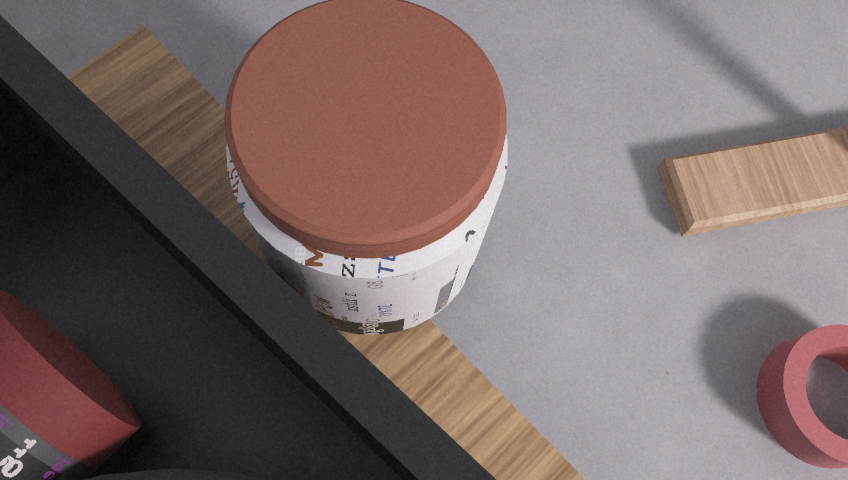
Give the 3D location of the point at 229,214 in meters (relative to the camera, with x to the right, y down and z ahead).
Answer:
(-0.074, -0.010, 0.274)

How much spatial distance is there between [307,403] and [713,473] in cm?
14.3

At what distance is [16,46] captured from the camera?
0.684ft

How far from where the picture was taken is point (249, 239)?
0.271m

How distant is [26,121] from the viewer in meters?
0.256

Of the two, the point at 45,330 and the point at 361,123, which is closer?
the point at 361,123

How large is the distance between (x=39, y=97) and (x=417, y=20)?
0.108 metres

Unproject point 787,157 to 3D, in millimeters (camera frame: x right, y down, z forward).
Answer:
(141, -32, 282)

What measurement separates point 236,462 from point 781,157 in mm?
231

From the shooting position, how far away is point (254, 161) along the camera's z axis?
179 millimetres

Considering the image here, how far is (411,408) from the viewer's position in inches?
7.07

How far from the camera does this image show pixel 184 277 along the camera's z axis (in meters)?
0.262

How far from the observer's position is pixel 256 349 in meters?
0.254

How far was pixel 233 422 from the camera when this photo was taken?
0.246 metres

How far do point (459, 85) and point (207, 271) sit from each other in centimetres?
8.2

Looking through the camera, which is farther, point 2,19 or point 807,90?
point 807,90

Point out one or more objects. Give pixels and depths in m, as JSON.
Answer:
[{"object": "jar", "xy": [368, 158], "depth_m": 0.180}]

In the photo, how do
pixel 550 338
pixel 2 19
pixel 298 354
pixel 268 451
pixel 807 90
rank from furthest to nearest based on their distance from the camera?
1. pixel 807 90
2. pixel 550 338
3. pixel 268 451
4. pixel 2 19
5. pixel 298 354
